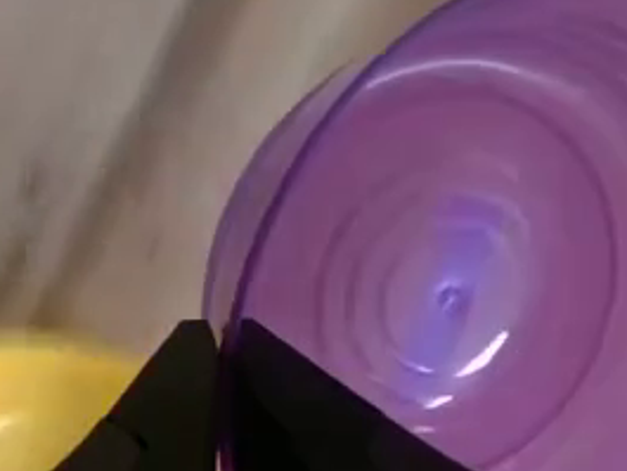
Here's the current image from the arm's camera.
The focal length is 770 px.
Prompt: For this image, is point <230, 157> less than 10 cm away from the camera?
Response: No.

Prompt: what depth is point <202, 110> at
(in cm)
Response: It's about 22.1 cm away.

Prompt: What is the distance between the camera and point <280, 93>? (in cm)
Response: Approximately 22.7 cm.

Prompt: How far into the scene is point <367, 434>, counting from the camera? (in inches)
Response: It's about 2.8 in away.

